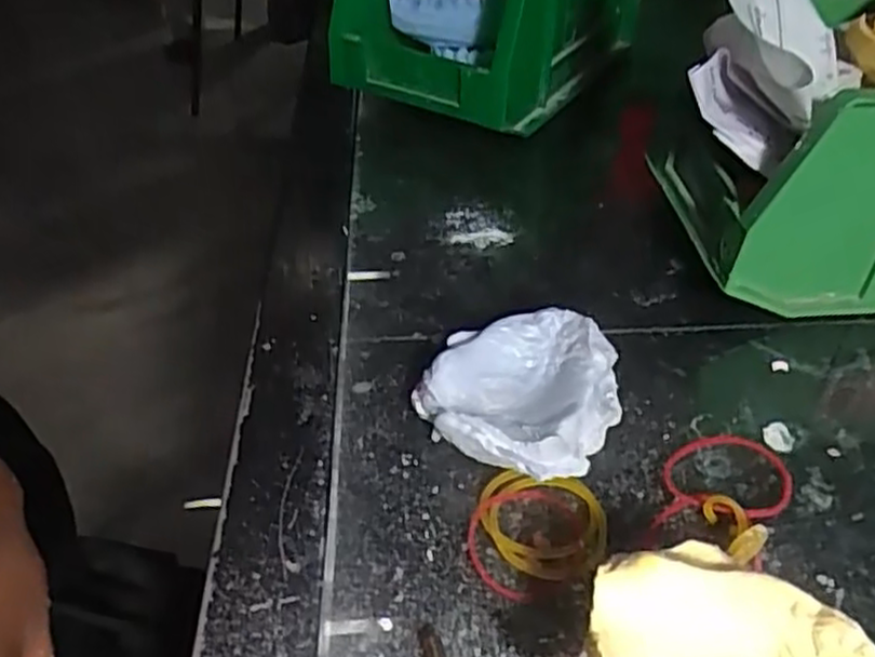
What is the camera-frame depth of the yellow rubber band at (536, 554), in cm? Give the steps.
Opposite edges: (480, 522), (607, 522)
Actual span parallel to the image plane ≈ 3.6 cm
Span in pixels = 607 - 480 = 127 px
Focal length ≈ 780 px
Distance = focal length * actual span / span in pixels = 780 * 3.6 / 127 = 22.1 cm
